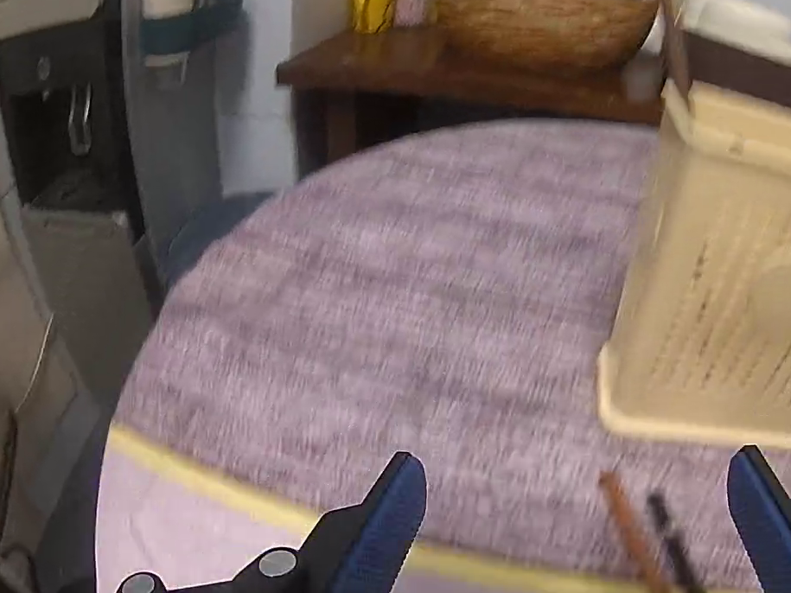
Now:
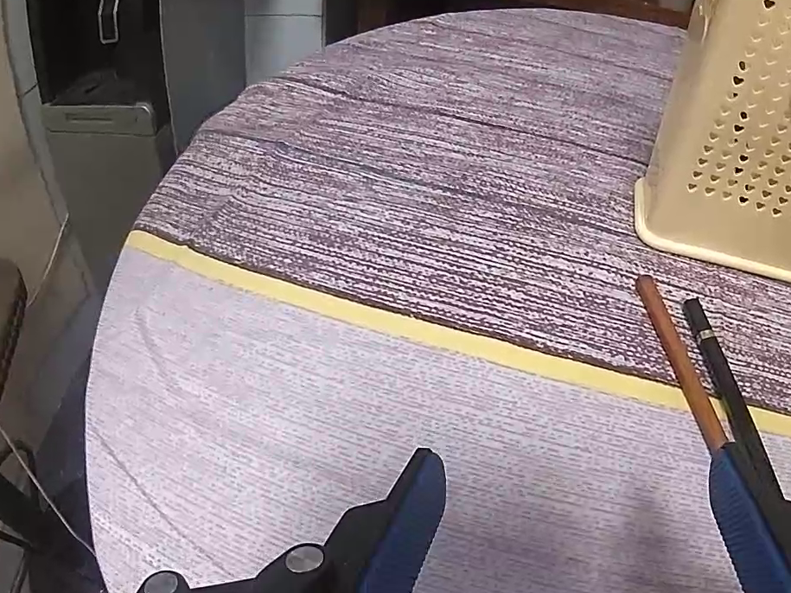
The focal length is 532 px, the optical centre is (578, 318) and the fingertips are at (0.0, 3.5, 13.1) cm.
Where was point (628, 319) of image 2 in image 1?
[593, 518]
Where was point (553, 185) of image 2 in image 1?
[517, 366]
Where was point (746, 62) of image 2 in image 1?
[704, 258]
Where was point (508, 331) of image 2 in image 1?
[478, 542]
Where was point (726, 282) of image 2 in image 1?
[690, 460]
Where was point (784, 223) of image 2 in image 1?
[750, 392]
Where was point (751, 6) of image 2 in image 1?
[706, 206]
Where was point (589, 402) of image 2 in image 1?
out of view
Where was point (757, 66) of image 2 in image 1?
[715, 260]
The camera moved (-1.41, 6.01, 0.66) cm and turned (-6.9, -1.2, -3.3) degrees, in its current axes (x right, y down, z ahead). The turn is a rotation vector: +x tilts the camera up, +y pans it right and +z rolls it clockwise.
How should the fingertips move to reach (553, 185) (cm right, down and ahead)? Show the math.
In image 1: (517, 366)
Lens distortion: small
Corrected for the turn = (517, 366) rotated by (6.9, 1.2, 3.3) degrees = (528, 299)
Disparity in y = 299 − 185 = 114 px
Pixels from centre = 299 − 318 = -19 px
Depth = (focal length × move down − pixels from centre × move ahead) / disparity = (532 × 6.01 − (-19) × 0.66) / 114 = (3197.32 − (-12.54)) / 114 = 3209.86 / 114 = 28.2 cm
Right of the camera ≈ -1.4 cm
Down from the camera ≈ -7.2 cm
Offset = (right, down, depth) − fingertips = (-1.4, -7.2, 28.2) − (0.0, 3.5, 13.1) = (-1.4, -10.7, 15.1) cm
If I closed now, would that point be between the fingertips? no
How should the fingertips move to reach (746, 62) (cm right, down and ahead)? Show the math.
In image 1: (704, 258)
Lens distortion: too large to triangulate
Depth by eye ≈ 18.5 cm
Right of the camera ≈ 6.6 cm
Down from the camera ≈ -10.1 cm
Offset = (right, down, depth) − fingertips = (6.6, -10.1, 18.5) − (0.0, 3.5, 13.1) = (6.6, -13.6, 5.4) cm
If I closed now, would that point be between the fingertips? no
